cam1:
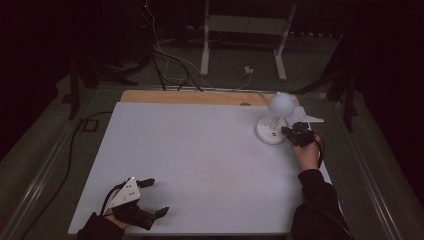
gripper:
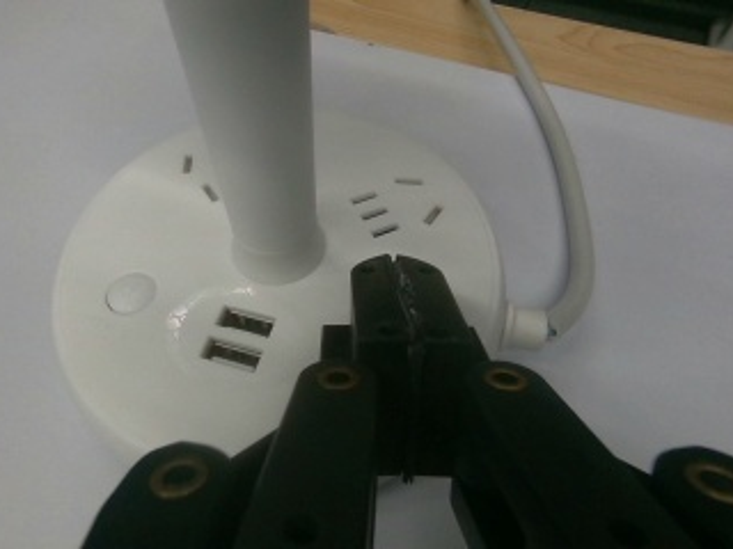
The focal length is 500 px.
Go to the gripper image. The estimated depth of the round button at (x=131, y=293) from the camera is 0.12m.
